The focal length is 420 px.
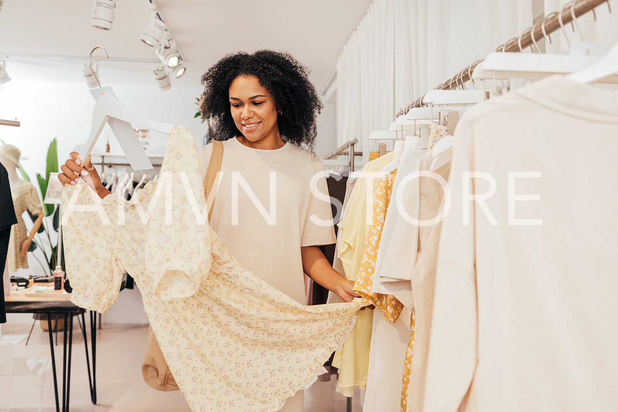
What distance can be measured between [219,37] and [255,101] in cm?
304

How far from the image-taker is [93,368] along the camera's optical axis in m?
3.00

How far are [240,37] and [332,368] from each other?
10.6 ft

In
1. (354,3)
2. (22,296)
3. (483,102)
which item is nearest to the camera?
(483,102)

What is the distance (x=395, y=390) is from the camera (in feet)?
4.72

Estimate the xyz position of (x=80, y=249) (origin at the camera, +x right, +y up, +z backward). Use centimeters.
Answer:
(-75, -14, -139)

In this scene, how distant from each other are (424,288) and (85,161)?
1169 mm

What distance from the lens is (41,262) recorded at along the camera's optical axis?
18.5ft

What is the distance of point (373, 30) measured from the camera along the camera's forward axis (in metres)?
3.55

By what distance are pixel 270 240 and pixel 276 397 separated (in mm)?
539

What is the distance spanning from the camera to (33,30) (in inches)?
158

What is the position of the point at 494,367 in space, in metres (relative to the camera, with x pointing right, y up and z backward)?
(0.38, -0.33, -0.86)

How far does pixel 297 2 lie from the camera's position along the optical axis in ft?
11.3

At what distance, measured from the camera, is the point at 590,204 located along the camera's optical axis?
878 mm

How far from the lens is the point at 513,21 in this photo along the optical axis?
1719mm

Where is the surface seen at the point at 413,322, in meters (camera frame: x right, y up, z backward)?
(0.32, -0.36, -1.30)

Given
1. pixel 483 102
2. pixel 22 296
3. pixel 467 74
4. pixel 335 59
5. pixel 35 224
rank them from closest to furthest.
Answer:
1. pixel 483 102
2. pixel 467 74
3. pixel 22 296
4. pixel 35 224
5. pixel 335 59

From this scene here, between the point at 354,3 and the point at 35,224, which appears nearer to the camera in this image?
the point at 354,3

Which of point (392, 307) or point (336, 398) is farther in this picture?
point (336, 398)

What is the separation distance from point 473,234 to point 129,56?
4886mm

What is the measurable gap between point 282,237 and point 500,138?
0.89 meters

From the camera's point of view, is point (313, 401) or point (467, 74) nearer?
point (467, 74)

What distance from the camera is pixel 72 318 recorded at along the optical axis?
2713 millimetres
